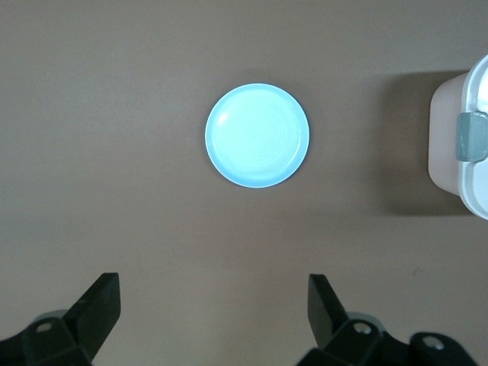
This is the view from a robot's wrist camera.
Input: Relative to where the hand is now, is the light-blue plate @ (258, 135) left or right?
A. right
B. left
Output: A
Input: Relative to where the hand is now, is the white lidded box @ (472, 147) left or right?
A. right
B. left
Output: A
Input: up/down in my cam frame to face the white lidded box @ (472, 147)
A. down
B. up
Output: B
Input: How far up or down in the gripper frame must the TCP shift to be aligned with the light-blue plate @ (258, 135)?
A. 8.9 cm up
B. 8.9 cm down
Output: A
